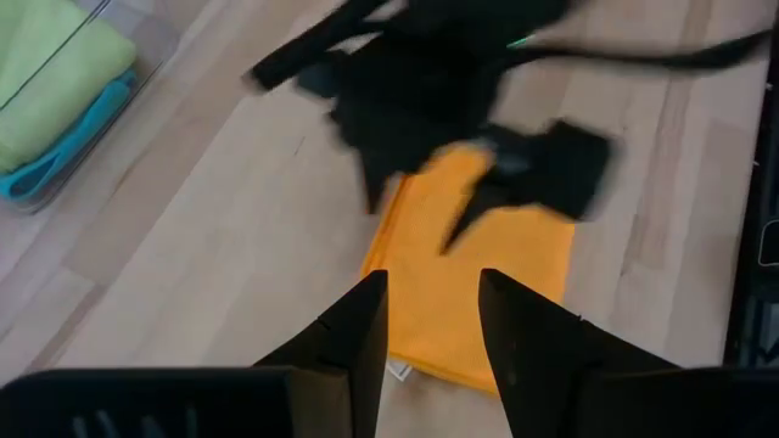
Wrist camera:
(1) The orange towel at (x=515, y=242) left of the hand? (yes/no)
Solution: No.
(2) Toward the orange towel at (x=515, y=242) in the image: is the lime-green towel at (x=44, y=104) moved up or down?
Solution: Down.
(3) On which side of the lime-green towel at (x=44, y=104) does the gripper appear in the picture, right or left?
Solution: Right.
